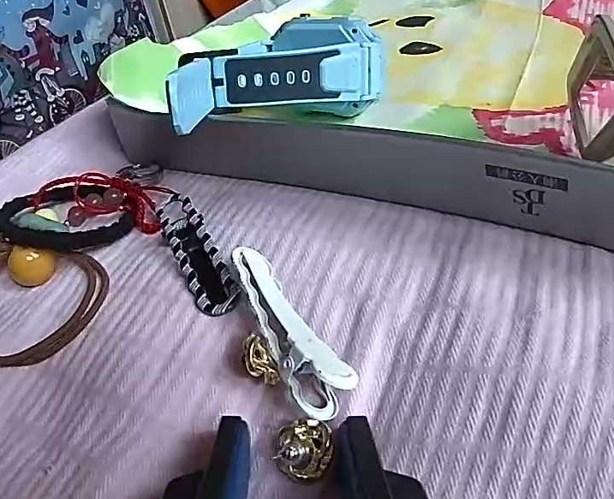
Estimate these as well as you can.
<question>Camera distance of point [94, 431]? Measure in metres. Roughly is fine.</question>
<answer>0.12</answer>
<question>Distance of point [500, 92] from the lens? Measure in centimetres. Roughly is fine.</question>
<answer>22</answer>
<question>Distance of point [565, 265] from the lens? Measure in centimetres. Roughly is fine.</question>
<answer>13</answer>
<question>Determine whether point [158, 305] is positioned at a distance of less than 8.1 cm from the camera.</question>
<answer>no</answer>
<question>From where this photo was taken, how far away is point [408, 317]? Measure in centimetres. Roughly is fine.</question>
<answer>13</answer>
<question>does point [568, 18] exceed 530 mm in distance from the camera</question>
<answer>no</answer>
